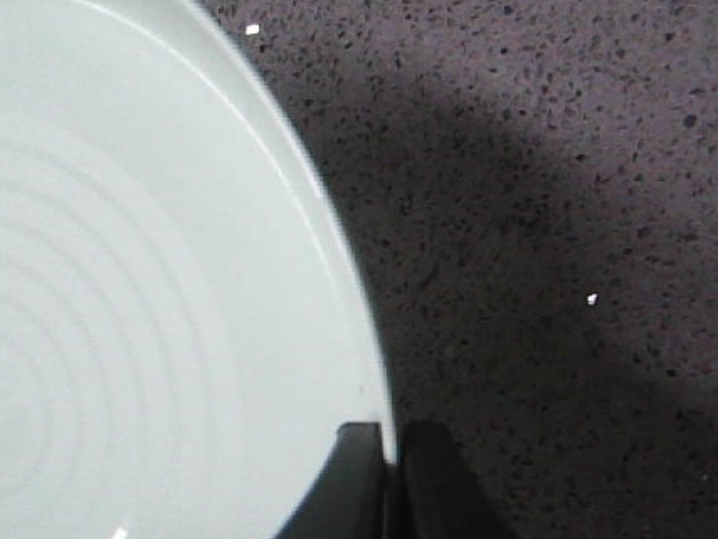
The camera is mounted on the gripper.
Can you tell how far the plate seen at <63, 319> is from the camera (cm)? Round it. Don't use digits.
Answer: Fifteen centimetres
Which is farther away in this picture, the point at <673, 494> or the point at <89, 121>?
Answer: The point at <673, 494>
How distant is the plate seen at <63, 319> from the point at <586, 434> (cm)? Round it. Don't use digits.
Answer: Thirteen centimetres
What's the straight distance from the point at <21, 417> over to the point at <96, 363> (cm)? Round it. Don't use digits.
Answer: Two centimetres
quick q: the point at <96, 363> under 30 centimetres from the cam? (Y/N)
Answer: Y
